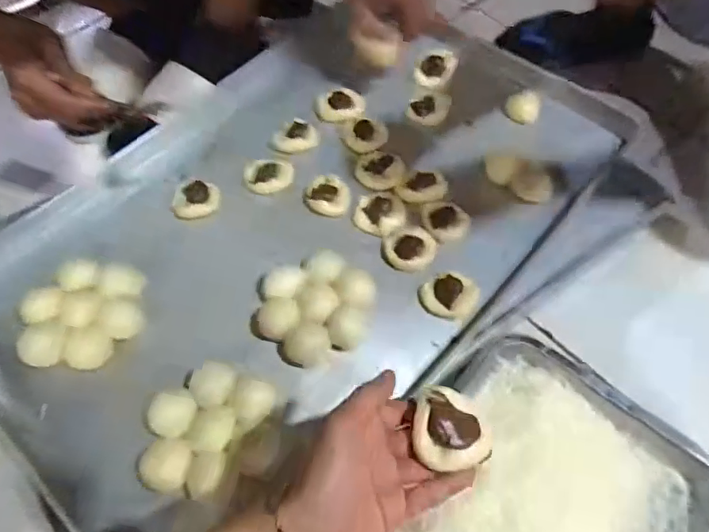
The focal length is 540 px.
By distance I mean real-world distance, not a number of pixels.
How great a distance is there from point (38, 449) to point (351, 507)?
336 mm

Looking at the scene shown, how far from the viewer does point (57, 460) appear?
1.653ft

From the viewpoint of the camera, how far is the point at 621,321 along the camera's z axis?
2.133 ft

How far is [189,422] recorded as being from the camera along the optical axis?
494mm

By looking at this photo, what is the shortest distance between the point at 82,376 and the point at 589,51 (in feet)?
2.646

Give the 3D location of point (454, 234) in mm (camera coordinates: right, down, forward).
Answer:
(109, -35, 589)

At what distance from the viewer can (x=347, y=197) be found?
0.627 metres

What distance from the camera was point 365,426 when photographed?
13.51 inches

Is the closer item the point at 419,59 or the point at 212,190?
the point at 212,190

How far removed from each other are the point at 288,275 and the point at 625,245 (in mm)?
412

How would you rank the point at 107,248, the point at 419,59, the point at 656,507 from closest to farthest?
the point at 656,507 < the point at 107,248 < the point at 419,59

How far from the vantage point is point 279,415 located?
506 millimetres

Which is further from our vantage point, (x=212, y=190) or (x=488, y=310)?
(x=212, y=190)

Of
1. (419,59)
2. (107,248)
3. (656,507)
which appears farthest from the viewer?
(419,59)

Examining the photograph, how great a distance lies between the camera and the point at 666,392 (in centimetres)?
61.4

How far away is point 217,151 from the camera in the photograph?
654 mm

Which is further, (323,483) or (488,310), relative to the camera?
(488,310)

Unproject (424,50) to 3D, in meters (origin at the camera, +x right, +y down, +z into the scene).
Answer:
(0.096, -0.296, 0.739)

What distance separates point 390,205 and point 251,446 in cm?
29.5

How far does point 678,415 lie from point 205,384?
509mm

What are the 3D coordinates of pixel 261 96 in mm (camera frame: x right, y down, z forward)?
(-115, -210, 671)

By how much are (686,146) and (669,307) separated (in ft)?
0.816

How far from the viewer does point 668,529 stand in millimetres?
492
